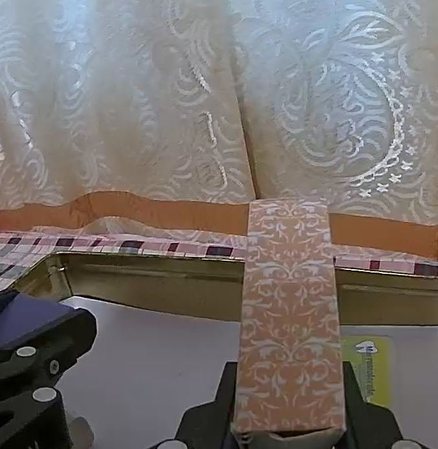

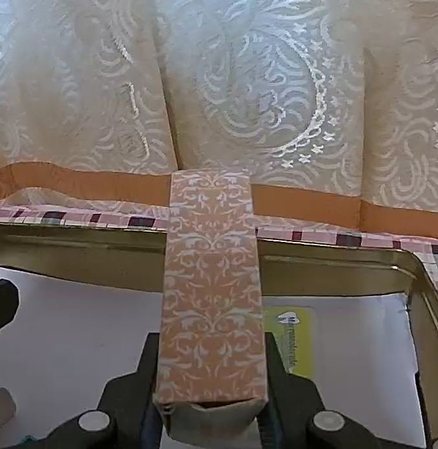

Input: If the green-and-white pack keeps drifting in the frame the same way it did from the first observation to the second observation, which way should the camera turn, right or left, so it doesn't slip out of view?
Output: left
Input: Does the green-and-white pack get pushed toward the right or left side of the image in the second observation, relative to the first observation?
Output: left
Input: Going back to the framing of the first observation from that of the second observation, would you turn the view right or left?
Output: left
